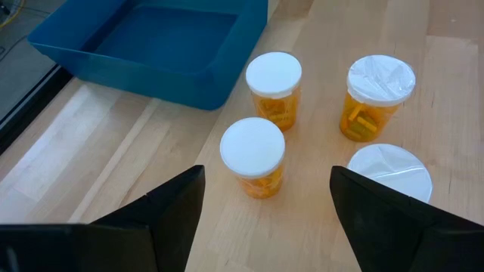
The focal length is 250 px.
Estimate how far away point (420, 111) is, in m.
0.24
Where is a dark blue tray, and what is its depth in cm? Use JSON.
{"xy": [163, 49], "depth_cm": 34.5}
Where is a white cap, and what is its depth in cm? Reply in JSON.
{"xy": [252, 143], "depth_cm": 16.9}
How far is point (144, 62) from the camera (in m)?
0.34
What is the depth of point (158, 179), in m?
0.24
